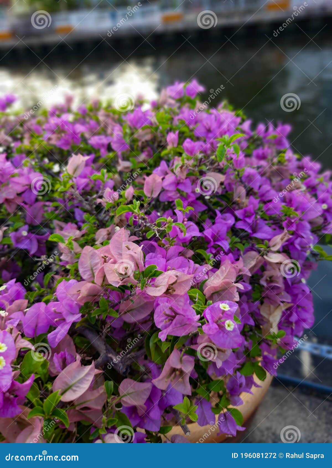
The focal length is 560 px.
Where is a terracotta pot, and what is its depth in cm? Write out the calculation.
Location: (214, 430)
Edges: (168, 437), (272, 377)
Apparent span = √((272 - 168)² + (437 - 377)²) = 120 px
Physical span ≈ 19.4 cm
Distance from the camera = focal length · physical span / apparent span = 560 · 19.4 / 120 = 90.5 cm
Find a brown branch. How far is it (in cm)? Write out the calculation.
Location: (104, 351)
Edges: (81, 326), (126, 375)
Apparent span = √((126 - 81)² + (375 - 326)²) = 67 px
Physical span ≈ 8.4 cm
Distance from the camera = focal length · physical span / apparent span = 560 · 8.4 / 67 = 70.2 cm
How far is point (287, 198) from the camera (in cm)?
92.6
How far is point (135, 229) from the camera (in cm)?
80.6
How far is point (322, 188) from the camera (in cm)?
100.5
